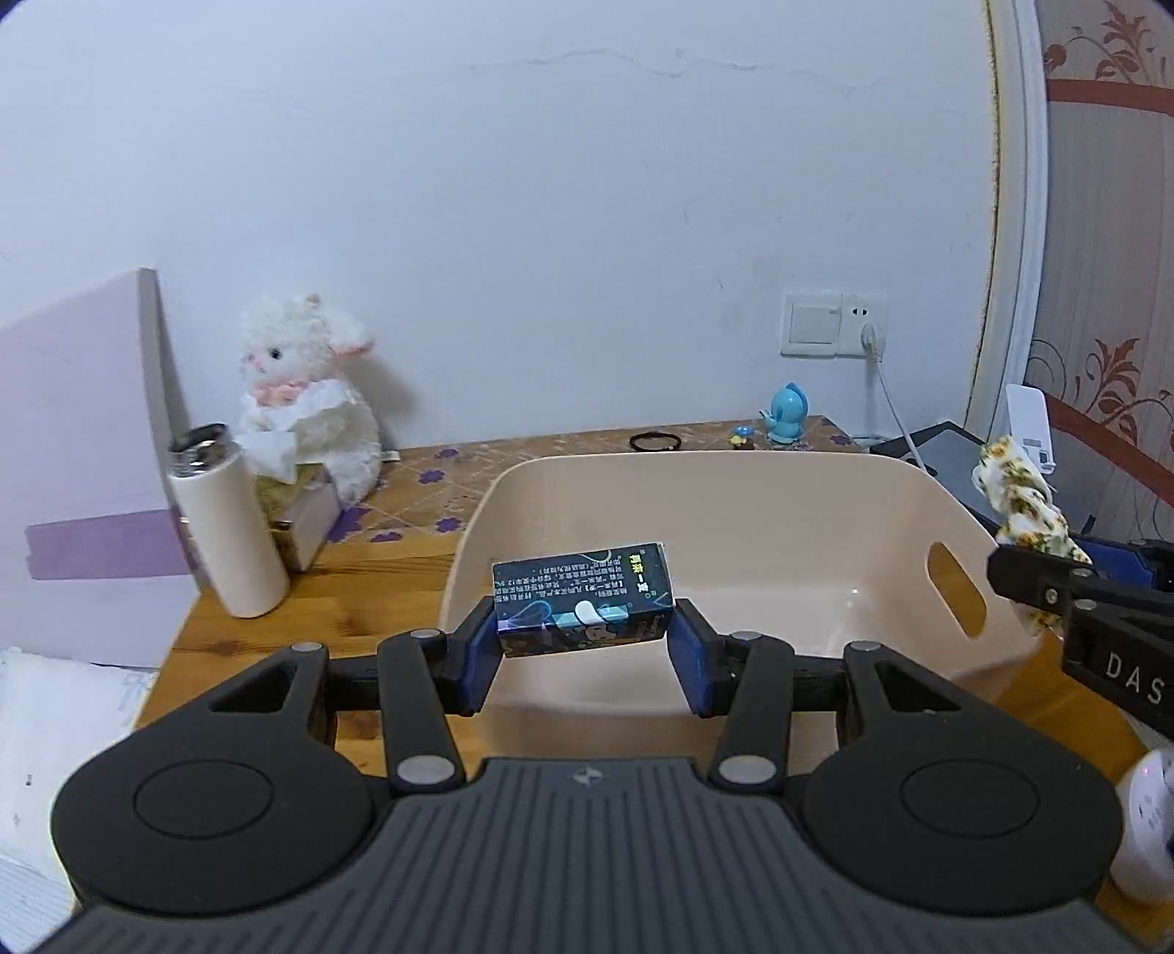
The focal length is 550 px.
[request] Whats the length of the tissue box near [601, 597]
Options: 33 millimeters | 47 millimeters
[reply] 47 millimeters
[request] What's nearer the camera in this picture, the large beige tub near [817, 551] or the tissue box near [601, 597]?
Options: the tissue box | the large beige tub
[reply] the tissue box
[request] Determine the physical width of the tissue box near [601, 597].
Options: 56 millimeters | 12 millimeters | 26 millimeters | 118 millimeters
[reply] 26 millimeters
